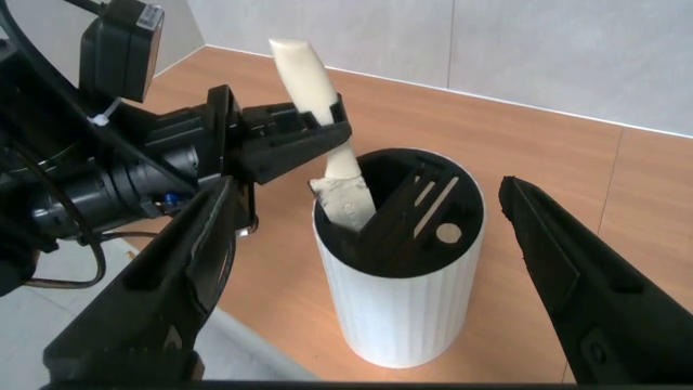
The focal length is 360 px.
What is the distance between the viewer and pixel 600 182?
544mm

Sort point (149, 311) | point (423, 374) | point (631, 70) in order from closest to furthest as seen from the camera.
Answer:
point (149, 311), point (423, 374), point (631, 70)

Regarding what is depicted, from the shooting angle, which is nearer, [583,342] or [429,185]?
[583,342]

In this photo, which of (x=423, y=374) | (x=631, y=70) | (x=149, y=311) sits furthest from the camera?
(x=631, y=70)

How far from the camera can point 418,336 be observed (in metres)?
0.321

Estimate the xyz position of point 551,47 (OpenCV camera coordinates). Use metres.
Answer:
(0.352, -0.249, 0.597)

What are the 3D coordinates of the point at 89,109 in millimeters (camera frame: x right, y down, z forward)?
(-157, -52, 218)

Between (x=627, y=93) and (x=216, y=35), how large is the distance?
102.9 centimetres

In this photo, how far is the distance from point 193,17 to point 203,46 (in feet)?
0.275

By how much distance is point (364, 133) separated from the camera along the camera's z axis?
2.363ft

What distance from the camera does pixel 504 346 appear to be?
15.86 inches

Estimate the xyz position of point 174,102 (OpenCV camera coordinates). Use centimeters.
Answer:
(-45.7, -24.7, 95.6)

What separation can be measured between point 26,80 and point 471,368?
0.460m

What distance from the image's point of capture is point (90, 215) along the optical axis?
0.252 meters

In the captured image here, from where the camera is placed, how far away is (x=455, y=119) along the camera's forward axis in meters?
0.708

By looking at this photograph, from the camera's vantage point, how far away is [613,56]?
1.826 feet

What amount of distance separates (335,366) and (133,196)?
0.298 metres

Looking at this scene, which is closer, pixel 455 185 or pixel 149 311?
pixel 149 311

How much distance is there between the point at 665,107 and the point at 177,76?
1132 mm

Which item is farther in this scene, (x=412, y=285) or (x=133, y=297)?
(x=412, y=285)

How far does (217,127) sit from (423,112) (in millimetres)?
577

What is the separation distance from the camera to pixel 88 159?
251mm

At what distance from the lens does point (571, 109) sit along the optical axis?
25.51 inches
